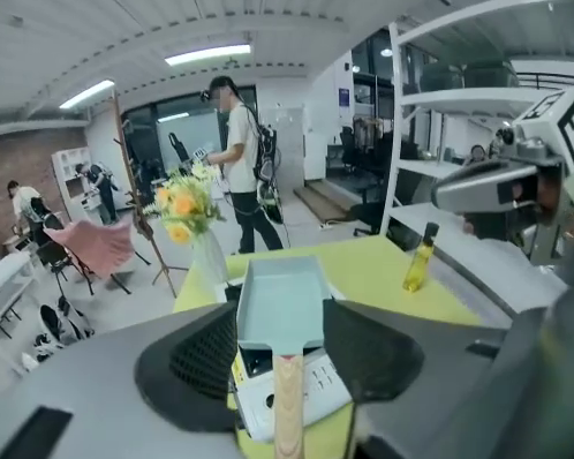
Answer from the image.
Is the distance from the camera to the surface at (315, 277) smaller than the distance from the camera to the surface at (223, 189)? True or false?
True.
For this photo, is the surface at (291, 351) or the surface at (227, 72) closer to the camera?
surface at (291, 351)
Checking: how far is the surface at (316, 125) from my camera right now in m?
3.58
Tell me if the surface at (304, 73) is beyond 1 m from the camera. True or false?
True.
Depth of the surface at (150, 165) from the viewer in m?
3.36
